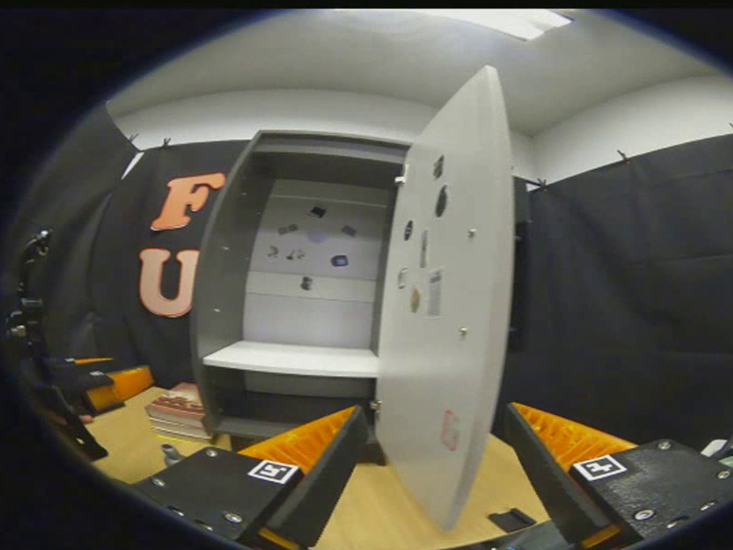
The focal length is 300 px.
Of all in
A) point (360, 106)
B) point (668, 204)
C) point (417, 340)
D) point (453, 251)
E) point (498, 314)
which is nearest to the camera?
point (498, 314)

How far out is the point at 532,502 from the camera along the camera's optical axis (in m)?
0.342

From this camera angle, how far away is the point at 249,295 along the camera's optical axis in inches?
31.01

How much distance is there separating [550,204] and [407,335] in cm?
97.4

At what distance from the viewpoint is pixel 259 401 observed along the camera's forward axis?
725 mm

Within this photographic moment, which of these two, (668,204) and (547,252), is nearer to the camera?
(668,204)

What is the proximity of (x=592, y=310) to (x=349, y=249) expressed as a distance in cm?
79.6

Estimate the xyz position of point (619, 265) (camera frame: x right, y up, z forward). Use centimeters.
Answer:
(75.1, 5.1, 63.3)

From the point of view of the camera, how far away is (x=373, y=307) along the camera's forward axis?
2.714 ft

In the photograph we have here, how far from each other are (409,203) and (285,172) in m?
0.489

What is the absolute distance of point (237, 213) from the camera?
0.613 meters

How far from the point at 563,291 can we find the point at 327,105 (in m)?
1.801

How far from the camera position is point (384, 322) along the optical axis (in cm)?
51.4

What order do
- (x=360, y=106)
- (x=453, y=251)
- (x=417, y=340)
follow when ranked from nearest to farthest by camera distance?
(x=453, y=251), (x=417, y=340), (x=360, y=106)

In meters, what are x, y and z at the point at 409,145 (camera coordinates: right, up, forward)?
(0.088, 0.361, 0.646)

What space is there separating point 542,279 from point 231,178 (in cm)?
105.3

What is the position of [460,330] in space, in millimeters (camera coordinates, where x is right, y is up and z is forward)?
(68, -45, 200)

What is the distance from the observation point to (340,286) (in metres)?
0.832

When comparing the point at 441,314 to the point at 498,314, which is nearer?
the point at 498,314

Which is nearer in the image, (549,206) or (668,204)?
(668,204)

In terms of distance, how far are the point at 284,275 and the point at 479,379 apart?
72.6 centimetres

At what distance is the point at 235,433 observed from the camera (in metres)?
0.502

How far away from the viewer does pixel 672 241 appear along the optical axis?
45.4 cm
